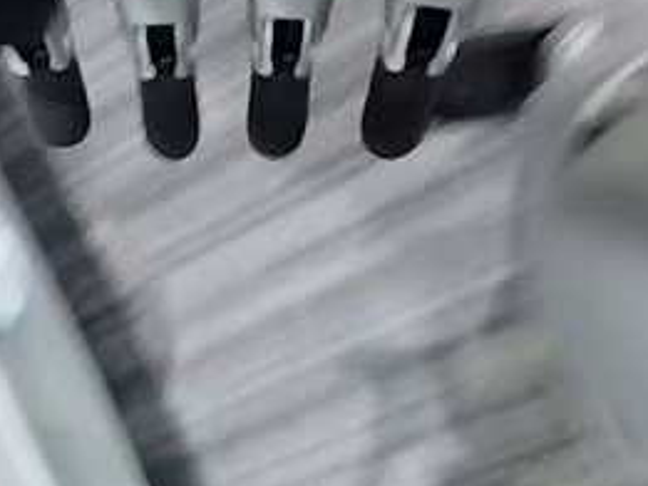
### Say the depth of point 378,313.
Its depth is about 61.2 cm.

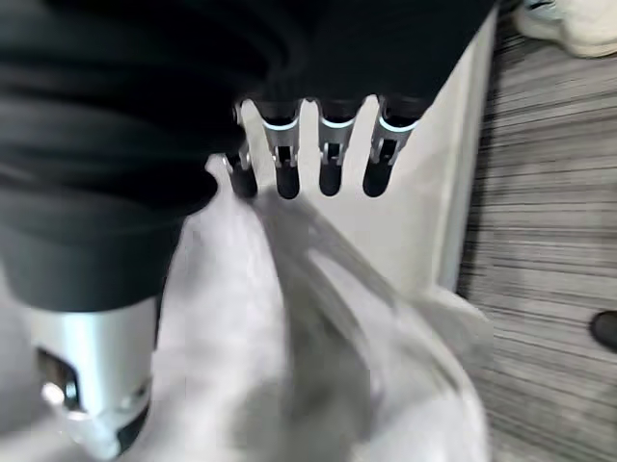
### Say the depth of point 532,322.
Its depth is about 51.5 cm.

